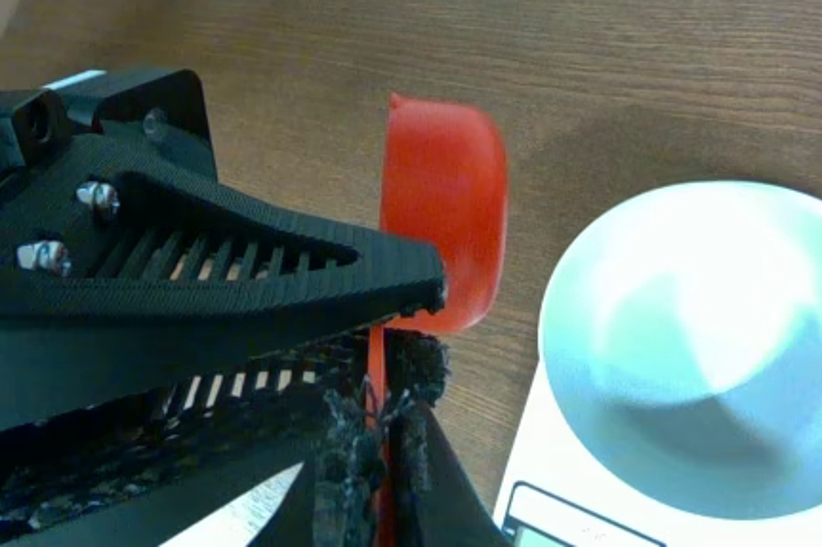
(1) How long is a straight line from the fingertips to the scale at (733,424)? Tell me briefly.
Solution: Around 0.208 metres, I'd say.
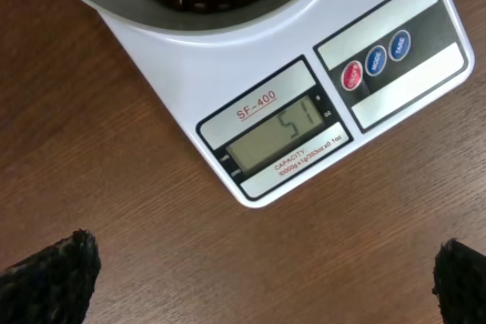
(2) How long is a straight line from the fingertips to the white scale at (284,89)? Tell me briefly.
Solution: Around 0.109 metres, I'd say.
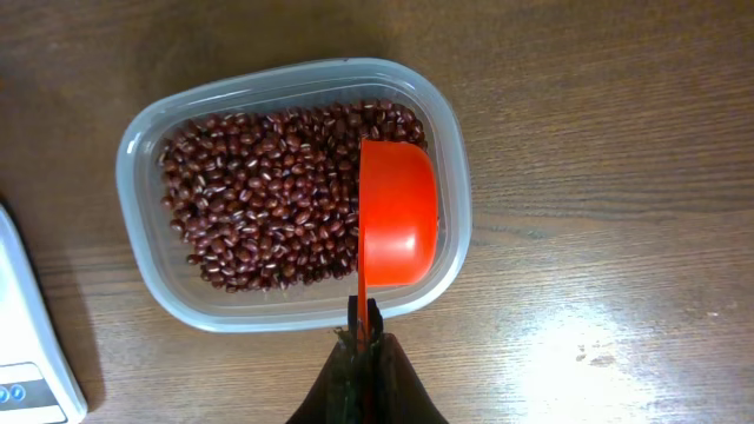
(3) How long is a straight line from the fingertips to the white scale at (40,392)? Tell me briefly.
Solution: Around 0.319 metres, I'd say.
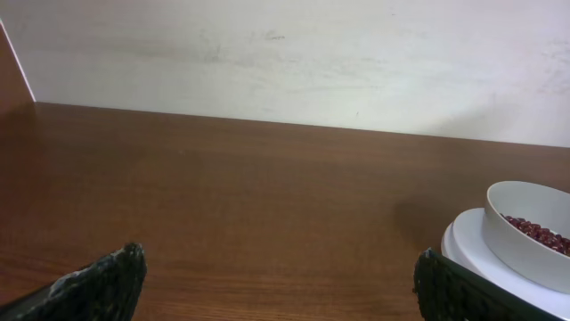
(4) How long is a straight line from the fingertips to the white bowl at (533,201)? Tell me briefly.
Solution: Around 0.344 metres, I'd say.
